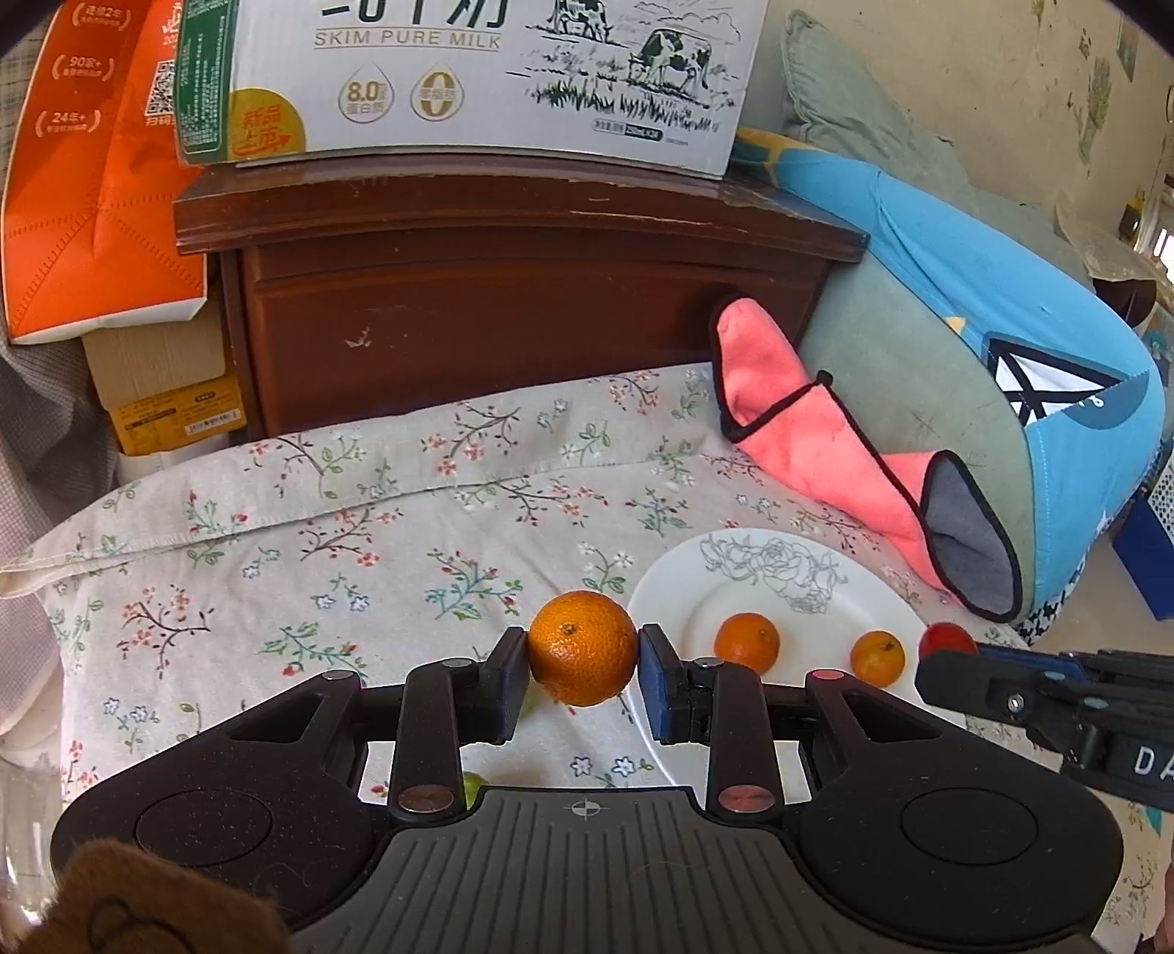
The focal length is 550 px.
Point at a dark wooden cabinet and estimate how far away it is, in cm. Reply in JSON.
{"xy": [514, 309], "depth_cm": 32.2}
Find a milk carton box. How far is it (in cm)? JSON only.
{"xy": [470, 74], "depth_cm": 24.2}
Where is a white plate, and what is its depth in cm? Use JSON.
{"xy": [676, 588], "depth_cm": 28.6}
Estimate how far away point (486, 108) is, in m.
0.26
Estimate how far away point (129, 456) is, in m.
0.36
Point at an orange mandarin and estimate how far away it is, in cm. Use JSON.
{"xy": [582, 648], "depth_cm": 13.5}
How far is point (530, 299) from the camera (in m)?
0.32
